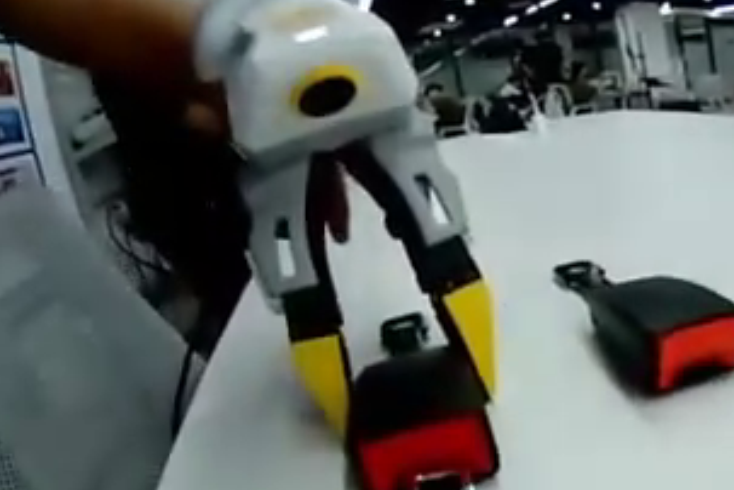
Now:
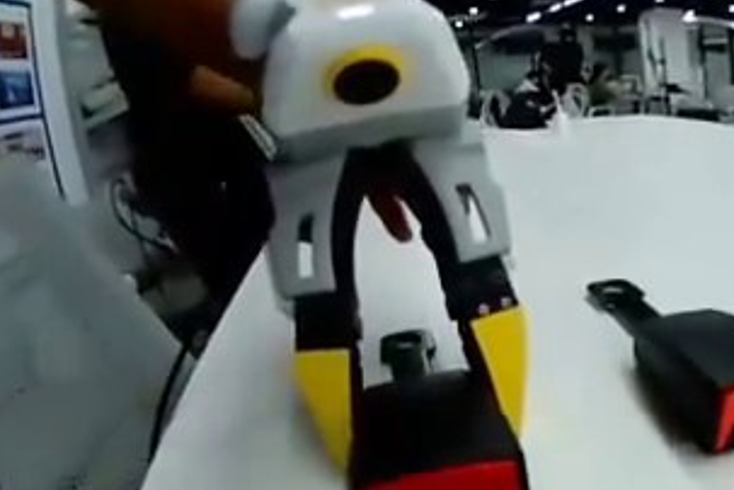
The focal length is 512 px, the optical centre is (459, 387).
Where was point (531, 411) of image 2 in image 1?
[501, 372]
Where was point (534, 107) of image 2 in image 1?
[514, 110]
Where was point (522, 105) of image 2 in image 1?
[503, 109]
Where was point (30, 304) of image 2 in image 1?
[54, 316]
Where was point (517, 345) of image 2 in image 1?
[484, 315]
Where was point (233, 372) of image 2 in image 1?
[240, 369]
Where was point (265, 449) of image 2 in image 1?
[271, 428]
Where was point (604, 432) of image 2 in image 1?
[563, 388]
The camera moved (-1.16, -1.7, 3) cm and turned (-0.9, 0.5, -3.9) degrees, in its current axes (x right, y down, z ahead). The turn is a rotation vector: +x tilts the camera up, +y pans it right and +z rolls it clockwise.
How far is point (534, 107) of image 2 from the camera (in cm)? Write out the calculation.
In image 1: (514, 110)
Lens distortion: too large to triangulate
Depth ~ 126.0 cm
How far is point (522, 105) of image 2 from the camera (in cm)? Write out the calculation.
In image 1: (503, 109)
Lens distortion: too large to triangulate
Depth ~ 131.5 cm
